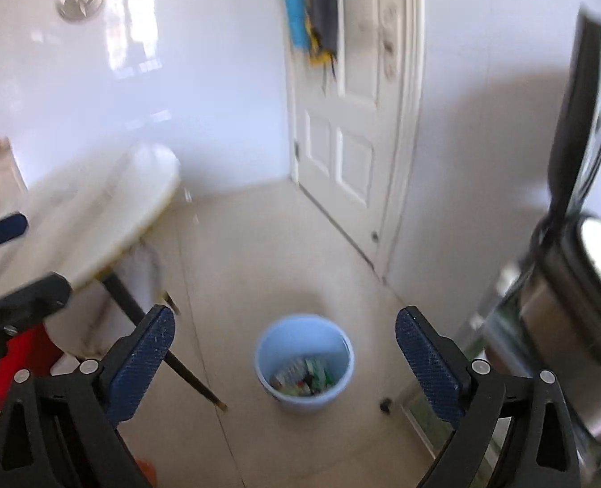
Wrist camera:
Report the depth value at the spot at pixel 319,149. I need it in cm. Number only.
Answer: 128.4
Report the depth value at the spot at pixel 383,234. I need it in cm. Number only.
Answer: 99.2
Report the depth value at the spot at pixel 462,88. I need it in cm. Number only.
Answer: 48.2
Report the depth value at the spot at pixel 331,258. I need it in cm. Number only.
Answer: 121.2
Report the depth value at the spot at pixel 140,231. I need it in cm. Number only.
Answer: 30.6
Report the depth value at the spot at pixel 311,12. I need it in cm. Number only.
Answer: 69.8
